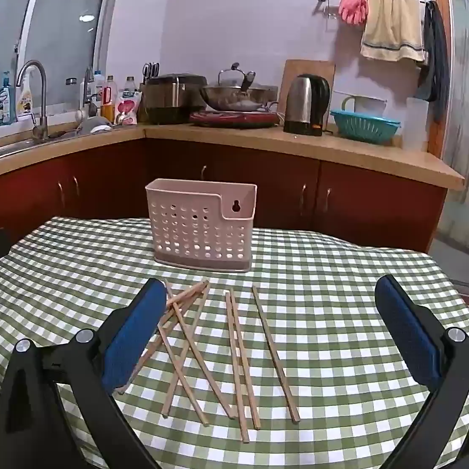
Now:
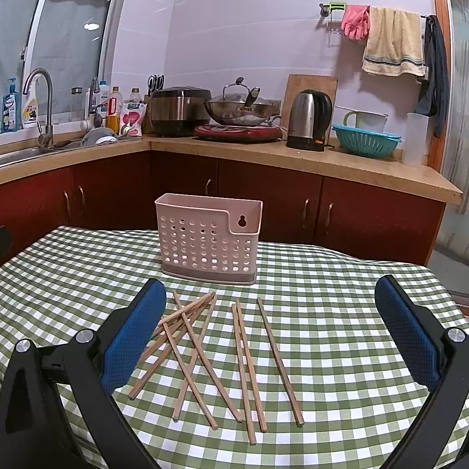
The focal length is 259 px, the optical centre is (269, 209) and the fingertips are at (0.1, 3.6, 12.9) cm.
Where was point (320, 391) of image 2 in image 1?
[317, 385]
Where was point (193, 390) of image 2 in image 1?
[184, 384]
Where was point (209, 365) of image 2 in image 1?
[200, 358]
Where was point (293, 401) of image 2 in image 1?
[289, 396]
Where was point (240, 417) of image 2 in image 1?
[232, 413]
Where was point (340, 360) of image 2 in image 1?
[339, 352]
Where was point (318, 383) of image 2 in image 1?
[315, 376]
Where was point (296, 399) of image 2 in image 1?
[292, 394]
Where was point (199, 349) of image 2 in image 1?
[190, 341]
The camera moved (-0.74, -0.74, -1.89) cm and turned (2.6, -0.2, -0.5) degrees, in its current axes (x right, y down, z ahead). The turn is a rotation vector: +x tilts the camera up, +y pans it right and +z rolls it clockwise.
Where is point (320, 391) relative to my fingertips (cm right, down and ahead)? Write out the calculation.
Same point in image 1: (317, 385)
Lens distortion: too large to triangulate
Depth ≈ 25.7 cm
Right of the camera ≈ 6.3 cm
Down from the camera ≈ 22.4 cm
From the fingertips = (right, down, depth) - fingertips = (6.3, 22.4, 25.7) - (0.1, 3.6, 12.9) = (6.2, 18.8, 12.8) cm
Between the fingers? no
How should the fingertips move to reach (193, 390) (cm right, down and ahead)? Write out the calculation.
Same point in image 1: (184, 384)
Lens distortion: too large to triangulate
Depth ≈ 23.6 cm
Right of the camera ≈ -8.7 cm
Down from the camera ≈ 20.9 cm
From the fingertips = (right, down, depth) - fingertips = (-8.7, 20.9, 23.6) - (0.1, 3.6, 12.9) = (-8.8, 17.3, 10.7) cm
Between the fingers? no
